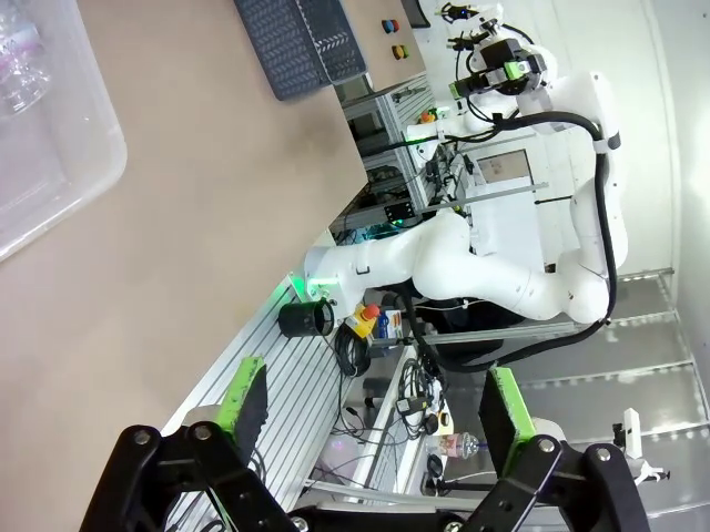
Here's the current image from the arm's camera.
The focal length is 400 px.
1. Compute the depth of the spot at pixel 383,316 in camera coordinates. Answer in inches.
46.6
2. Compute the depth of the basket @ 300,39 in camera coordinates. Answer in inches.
25.5
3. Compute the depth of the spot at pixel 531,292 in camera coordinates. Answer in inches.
30.6
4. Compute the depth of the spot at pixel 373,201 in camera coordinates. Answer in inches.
85.4
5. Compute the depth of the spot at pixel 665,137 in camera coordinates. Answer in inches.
97.7
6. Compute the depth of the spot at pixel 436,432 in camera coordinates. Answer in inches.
51.3
